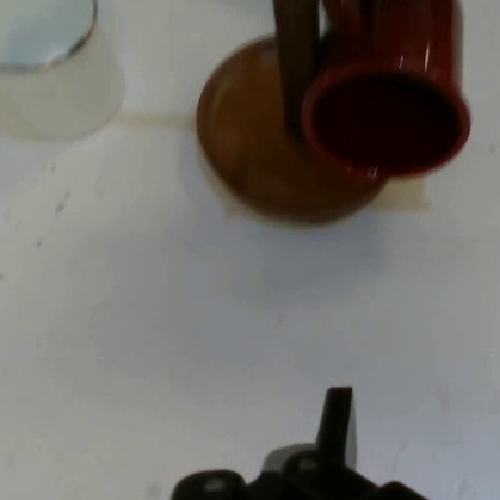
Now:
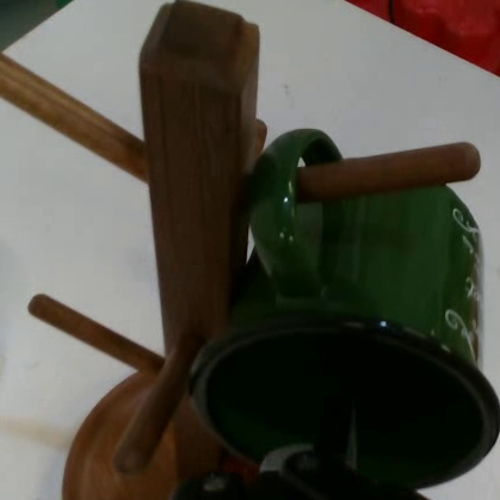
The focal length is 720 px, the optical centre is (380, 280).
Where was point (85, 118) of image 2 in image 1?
out of view
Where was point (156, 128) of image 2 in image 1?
out of view
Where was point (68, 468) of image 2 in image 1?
[199, 130]
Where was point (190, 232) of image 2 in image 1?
out of view
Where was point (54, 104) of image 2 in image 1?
out of view
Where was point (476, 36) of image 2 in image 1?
out of view
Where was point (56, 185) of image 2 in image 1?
out of view
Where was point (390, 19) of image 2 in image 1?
out of view
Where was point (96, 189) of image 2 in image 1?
out of view
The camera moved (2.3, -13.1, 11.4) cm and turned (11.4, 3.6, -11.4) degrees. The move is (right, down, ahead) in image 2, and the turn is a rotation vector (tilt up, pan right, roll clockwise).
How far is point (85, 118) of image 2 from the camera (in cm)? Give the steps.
Same point in image 1: out of view, so can't triangulate
Depth ≈ 17.2 cm
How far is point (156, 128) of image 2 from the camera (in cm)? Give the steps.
Same point in image 1: out of view, so can't triangulate
Depth ≈ 16.0 cm
